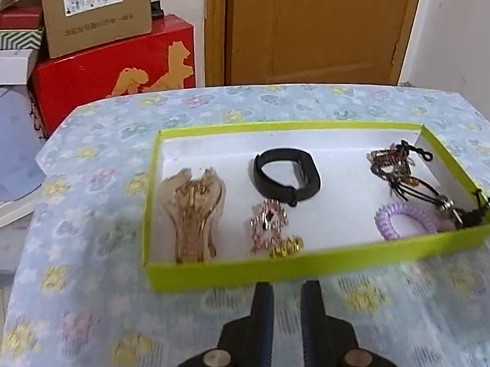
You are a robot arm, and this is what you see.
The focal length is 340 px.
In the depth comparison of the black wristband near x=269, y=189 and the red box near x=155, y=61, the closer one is the black wristband.
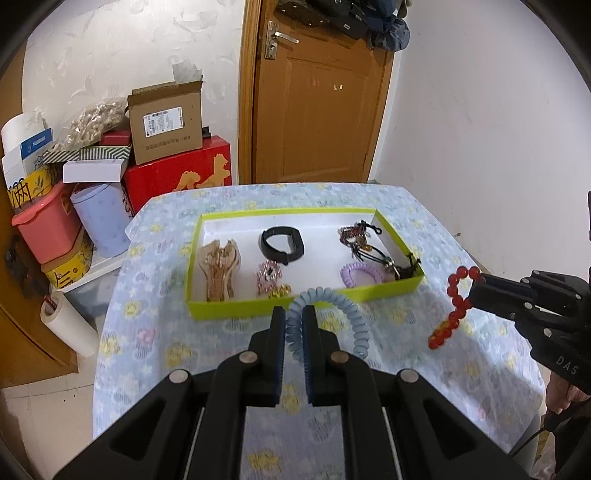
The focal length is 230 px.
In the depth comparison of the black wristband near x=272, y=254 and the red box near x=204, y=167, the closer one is the black wristband.
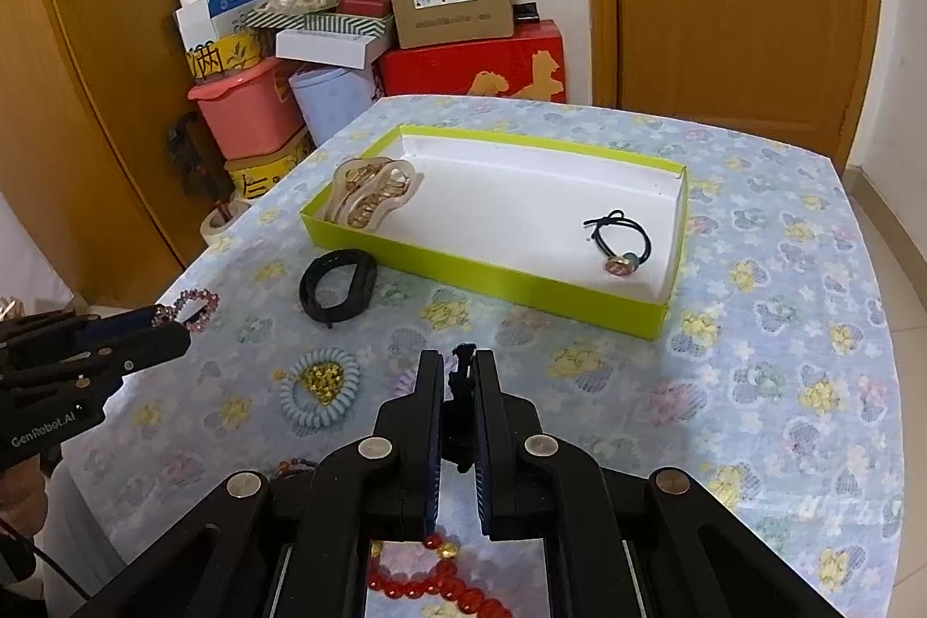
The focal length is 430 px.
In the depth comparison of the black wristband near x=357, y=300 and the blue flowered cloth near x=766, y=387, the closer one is the blue flowered cloth.
